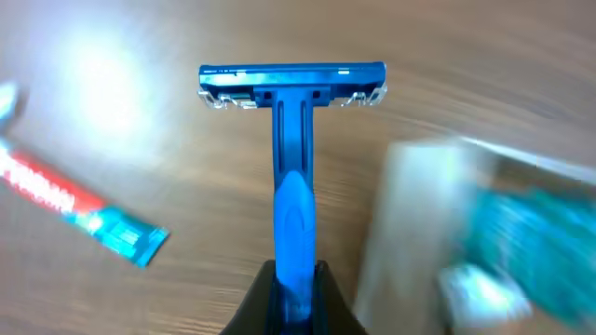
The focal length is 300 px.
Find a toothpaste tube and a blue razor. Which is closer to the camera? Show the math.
Toothpaste tube: at (133, 237), depth ≈ 24.5 cm
Blue razor: at (291, 87), depth ≈ 7.3 cm
Depths: 7.3 < 24.5
Answer: blue razor
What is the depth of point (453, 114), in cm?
30.3
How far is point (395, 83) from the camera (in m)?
0.29
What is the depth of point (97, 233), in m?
0.24
